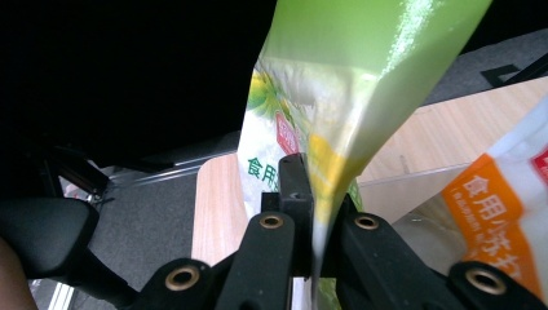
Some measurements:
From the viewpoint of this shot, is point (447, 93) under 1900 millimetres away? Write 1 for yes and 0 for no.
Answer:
1
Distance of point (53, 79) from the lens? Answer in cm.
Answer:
About 82.3 centimetres.
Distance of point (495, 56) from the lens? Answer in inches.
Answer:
It's roughly 44.9 inches from the lens.
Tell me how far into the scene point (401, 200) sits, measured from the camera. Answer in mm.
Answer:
Depth: 224 millimetres.
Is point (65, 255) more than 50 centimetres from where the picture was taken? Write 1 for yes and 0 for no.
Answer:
0
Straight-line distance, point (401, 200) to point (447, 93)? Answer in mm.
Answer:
Roughly 1085 millimetres in a straight line.
